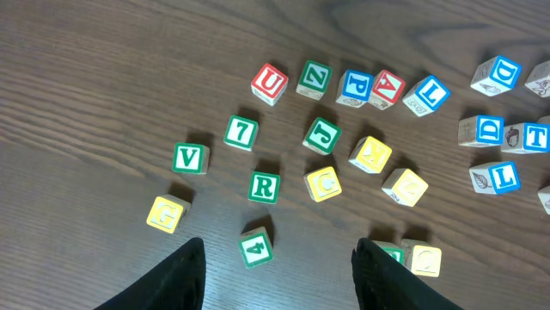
Tell me, which is closer to the gripper's fingertips: the blue-faced cube at (424, 98) or the yellow cube at (321, 180)?
The yellow cube
Say right or left: where is the green picture cube at (323, 133) relative to the gripper jaws in the photo?
Right
For the green picture cube at (323, 133) to reach the yellow cube at (321, 180), which vertical direction in the image does it need to move?
Down
